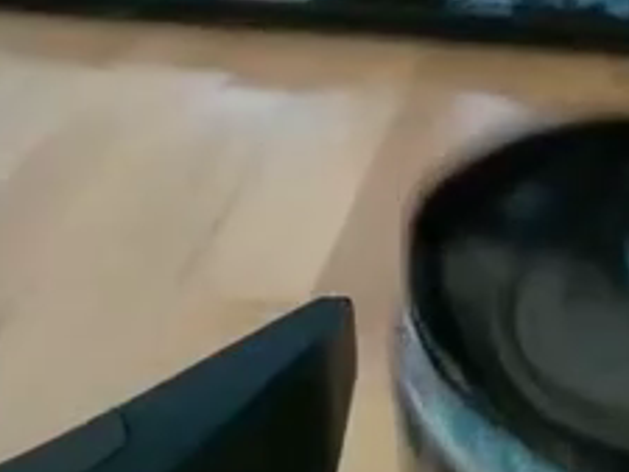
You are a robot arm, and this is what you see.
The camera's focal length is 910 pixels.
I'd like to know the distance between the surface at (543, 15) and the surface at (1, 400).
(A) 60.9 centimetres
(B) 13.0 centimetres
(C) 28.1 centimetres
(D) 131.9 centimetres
(C)
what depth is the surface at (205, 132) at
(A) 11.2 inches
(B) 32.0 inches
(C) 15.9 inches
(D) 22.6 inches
(C)
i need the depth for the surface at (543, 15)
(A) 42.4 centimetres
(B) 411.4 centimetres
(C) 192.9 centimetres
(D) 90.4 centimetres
(A)
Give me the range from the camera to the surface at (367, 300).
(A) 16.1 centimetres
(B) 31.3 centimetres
(B)
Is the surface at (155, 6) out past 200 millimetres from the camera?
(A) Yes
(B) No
(A)
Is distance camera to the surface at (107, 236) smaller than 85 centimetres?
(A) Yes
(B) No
(A)
